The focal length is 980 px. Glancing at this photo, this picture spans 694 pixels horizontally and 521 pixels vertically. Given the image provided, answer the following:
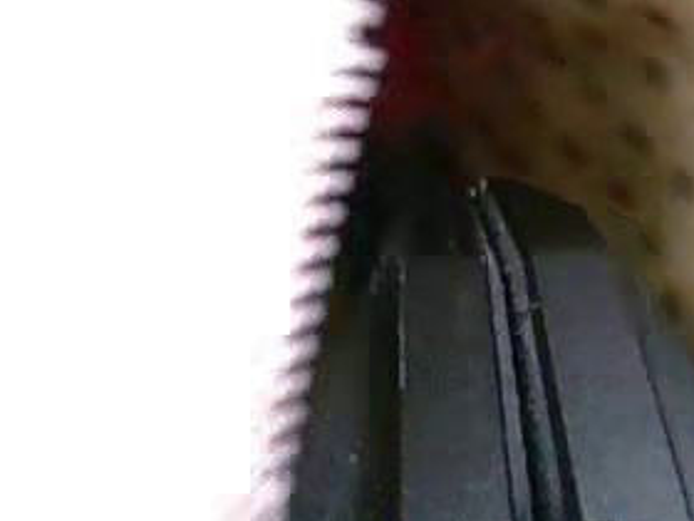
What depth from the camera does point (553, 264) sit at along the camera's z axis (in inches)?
2.79

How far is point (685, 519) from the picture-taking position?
59mm

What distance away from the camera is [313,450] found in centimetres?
6.2

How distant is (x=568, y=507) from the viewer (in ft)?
0.201

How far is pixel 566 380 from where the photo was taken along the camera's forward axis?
0.065 metres

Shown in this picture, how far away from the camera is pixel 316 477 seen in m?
0.060
